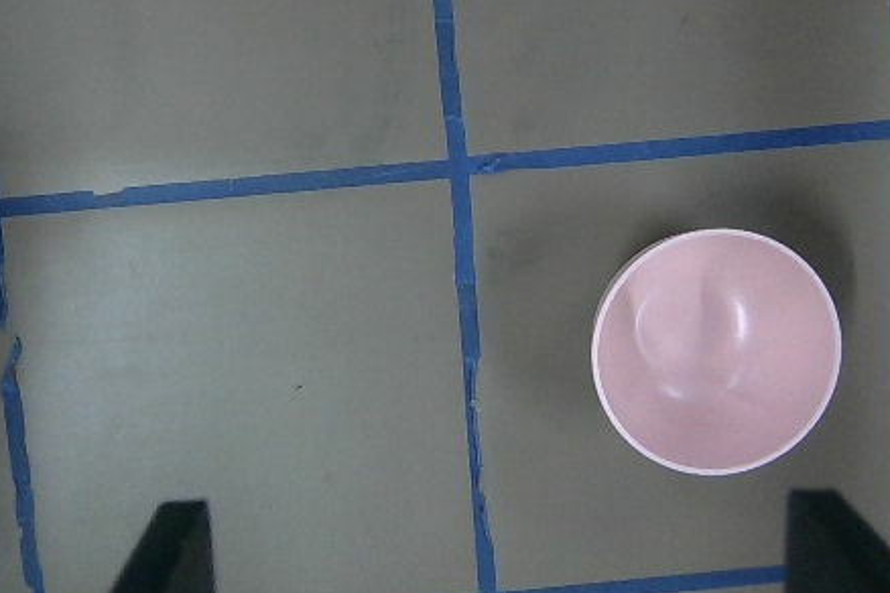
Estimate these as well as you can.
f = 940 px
Suppose you drive the end effector forward by 50 centimetres. Would you still come up short of the small pink bowl located at 718,346?

No

side-to-side offset of the small pink bowl located at 718,346 from fingertips
Report lengths in cm.

Right: 14.2 centimetres

